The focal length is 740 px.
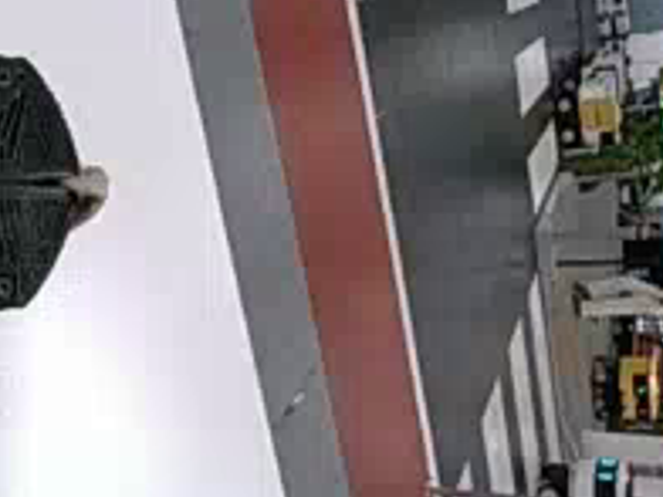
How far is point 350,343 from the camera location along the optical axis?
290.9 cm

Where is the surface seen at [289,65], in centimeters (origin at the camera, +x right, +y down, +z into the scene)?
(-14.9, -64.2, 252.4)

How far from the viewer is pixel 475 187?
4.90 m

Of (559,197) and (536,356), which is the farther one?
(559,197)

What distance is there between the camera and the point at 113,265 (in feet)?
1.78

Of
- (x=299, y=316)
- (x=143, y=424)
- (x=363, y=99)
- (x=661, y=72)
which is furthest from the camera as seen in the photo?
(x=661, y=72)

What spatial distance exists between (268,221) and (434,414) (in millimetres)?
1889

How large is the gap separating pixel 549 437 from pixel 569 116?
3921 millimetres

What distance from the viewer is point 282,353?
94.20 inches

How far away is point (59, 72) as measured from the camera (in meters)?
0.50

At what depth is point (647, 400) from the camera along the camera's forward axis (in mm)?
8898

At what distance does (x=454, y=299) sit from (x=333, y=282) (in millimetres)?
1679

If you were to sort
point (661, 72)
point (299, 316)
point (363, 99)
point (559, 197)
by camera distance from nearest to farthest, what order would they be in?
point (299, 316) → point (363, 99) → point (559, 197) → point (661, 72)

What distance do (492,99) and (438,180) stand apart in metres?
1.75

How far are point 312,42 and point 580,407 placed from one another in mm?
7002

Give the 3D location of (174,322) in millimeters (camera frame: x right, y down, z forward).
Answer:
(-128, 60, 603)

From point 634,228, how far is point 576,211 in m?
1.47

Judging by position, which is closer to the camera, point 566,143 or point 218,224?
point 218,224

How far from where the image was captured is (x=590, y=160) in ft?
27.94

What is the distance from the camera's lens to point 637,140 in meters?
8.62

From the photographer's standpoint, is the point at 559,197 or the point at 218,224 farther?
the point at 559,197

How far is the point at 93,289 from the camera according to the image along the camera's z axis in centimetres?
52.4

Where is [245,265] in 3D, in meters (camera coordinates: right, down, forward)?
(-0.259, 0.047, 2.209)
